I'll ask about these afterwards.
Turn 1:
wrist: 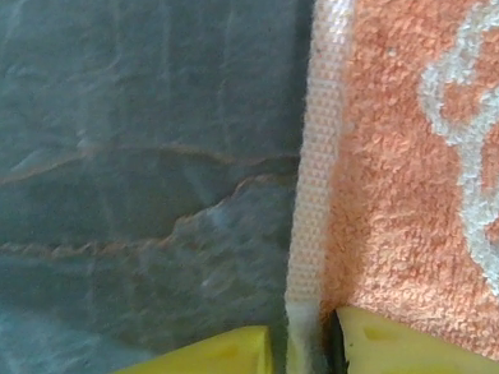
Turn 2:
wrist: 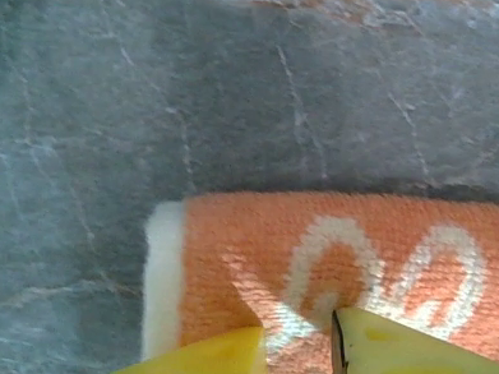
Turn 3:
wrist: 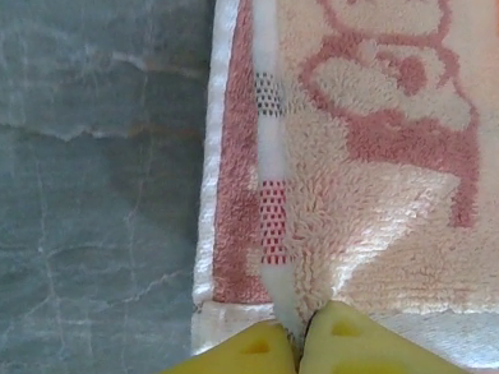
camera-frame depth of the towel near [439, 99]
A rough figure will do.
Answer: I'd say 14cm.
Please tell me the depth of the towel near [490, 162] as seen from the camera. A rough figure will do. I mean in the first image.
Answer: Roughly 9cm.
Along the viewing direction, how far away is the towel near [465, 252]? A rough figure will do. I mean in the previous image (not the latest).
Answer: Around 9cm.
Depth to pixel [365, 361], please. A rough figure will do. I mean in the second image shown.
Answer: Maybe 7cm.
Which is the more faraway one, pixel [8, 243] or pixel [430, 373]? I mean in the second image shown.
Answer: The more distant is pixel [8, 243].
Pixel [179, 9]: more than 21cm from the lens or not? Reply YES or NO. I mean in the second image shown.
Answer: NO
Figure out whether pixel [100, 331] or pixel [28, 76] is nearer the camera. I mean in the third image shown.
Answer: That would be pixel [28, 76].
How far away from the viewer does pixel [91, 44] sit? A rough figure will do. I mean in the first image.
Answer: 8cm.
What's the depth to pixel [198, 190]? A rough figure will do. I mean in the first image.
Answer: Roughly 9cm.
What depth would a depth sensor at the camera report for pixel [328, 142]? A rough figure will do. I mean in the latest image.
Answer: Its depth is about 13cm.
